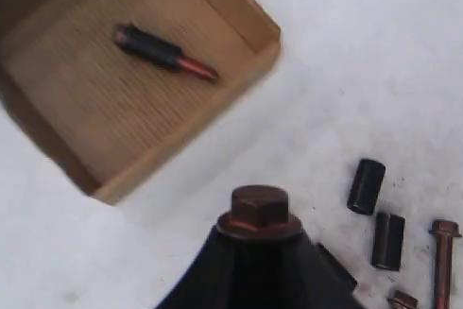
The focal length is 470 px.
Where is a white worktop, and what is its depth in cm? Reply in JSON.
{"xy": [436, 32], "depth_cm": 35.1}
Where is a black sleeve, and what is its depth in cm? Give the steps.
Position in the image: (366, 186)
Opposite edges: (358, 212), (374, 160)
Apparent span = sqrt((374 - 358)^2 + (212 - 160)^2) = 54 px
Actual span: about 3.6 cm
Distance = focal length * actual span / apparent span = 470 * 3.6 / 54 = 31.3 cm
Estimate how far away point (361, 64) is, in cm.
34.2
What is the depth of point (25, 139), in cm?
31.8
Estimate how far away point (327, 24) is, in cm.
35.0
